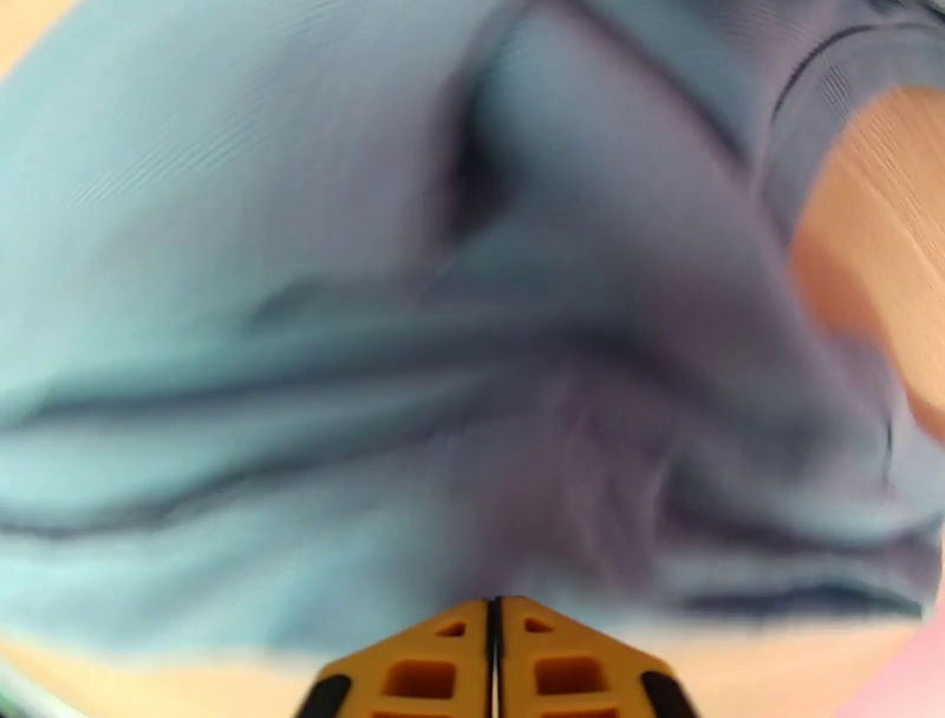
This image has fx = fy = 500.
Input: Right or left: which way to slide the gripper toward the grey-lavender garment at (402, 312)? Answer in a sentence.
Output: I'd say left.
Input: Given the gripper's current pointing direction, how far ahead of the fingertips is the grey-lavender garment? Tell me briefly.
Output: 2.3 centimetres in the pointing direction.
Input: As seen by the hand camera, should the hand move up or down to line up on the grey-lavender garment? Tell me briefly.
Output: Up, as the camera sees it.
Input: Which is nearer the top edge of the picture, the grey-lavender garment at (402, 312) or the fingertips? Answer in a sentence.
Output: The grey-lavender garment at (402, 312) is closer to the top edge than the fingertips.
